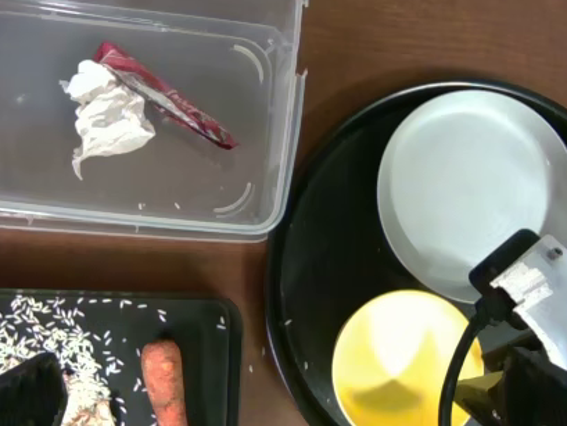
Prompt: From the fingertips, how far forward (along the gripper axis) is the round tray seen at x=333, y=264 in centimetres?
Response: 26 cm

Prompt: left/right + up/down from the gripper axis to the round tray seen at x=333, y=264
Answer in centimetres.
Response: Right: 4 cm; down: 14 cm

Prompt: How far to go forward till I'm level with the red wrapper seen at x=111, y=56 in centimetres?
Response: 30 cm

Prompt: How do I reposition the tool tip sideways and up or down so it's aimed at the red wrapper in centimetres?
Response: Left: 14 cm; up: 3 cm

